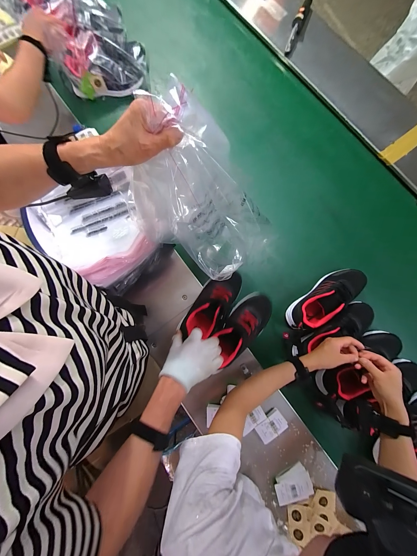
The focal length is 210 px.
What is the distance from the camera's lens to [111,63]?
733 mm

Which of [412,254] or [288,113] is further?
[288,113]

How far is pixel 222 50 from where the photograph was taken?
0.820 metres

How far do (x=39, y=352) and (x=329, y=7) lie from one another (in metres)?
2.687

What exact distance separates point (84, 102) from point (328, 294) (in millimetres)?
1080

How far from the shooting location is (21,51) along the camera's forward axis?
0.588m

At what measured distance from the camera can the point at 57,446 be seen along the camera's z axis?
0.209 meters

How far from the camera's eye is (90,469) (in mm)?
388

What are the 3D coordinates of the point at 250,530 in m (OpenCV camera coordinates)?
(0.066, 0.398, 0.329)

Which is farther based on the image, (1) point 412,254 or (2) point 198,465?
(1) point 412,254

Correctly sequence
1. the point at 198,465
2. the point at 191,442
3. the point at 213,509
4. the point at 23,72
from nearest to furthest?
the point at 213,509 → the point at 198,465 → the point at 191,442 → the point at 23,72

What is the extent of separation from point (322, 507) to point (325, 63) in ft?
4.529

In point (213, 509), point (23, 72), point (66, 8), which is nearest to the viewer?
point (213, 509)

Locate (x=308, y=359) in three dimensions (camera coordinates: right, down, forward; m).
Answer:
(0.242, 0.198, 0.507)

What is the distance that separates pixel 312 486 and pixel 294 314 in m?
0.436

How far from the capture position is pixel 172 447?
0.742 metres

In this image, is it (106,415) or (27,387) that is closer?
(27,387)

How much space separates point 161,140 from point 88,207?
452 millimetres

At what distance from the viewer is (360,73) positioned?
761mm

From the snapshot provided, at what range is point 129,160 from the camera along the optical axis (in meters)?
0.305

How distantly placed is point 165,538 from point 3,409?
0.319 m

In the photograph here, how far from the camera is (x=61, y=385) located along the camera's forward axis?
204 mm

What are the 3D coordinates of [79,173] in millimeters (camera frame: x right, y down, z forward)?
(-196, -159, 325)
